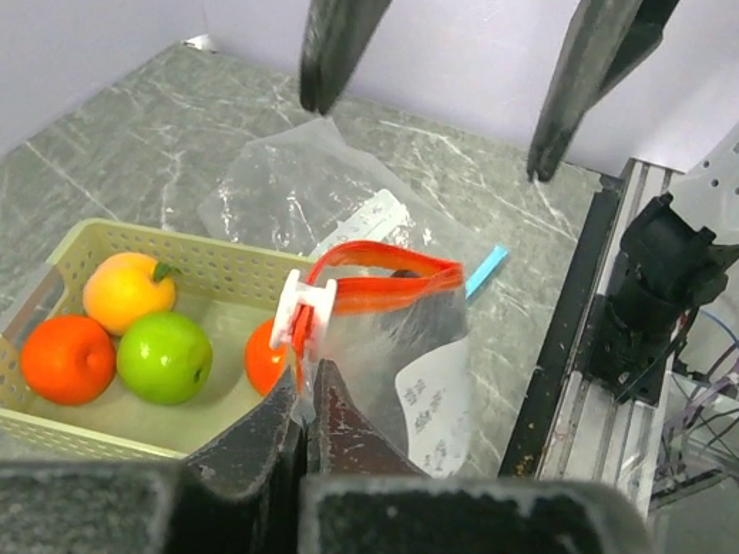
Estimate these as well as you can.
(1) What distance separates point [386, 185] from the camera in cm?
Solution: 71.2 centimeters.
(2) i need the depth for the pale basket at [20, 332]
(Unit: cm)
Solution: 44.9 centimeters.
(3) Tell me the distance from the viewpoint to point [120, 338]. (Unit: cm)
Solution: 51.0 centimeters.
(4) How far does point [138, 131] lie from the point of view of this shot in cm?
Solution: 76.0 centimeters.
